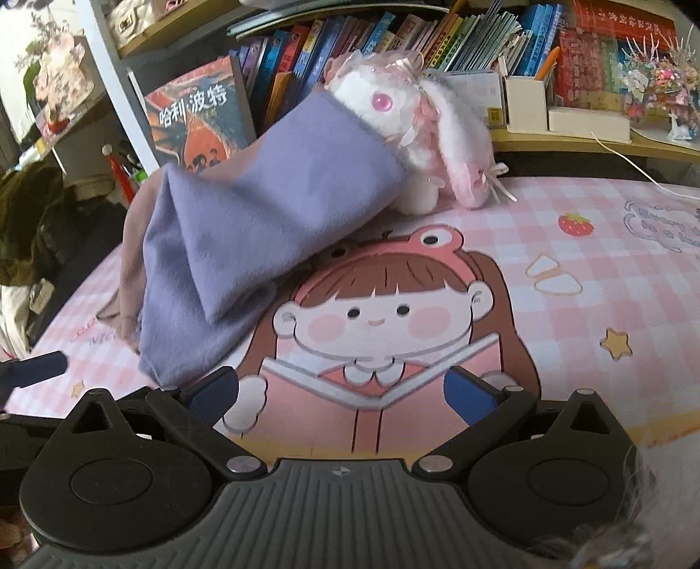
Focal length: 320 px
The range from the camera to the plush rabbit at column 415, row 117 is 261 mm.
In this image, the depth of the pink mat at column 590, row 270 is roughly 202 mm.
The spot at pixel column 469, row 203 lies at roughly 289 mm from the camera.
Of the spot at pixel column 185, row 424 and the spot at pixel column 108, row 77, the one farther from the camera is the spot at pixel column 108, row 77.
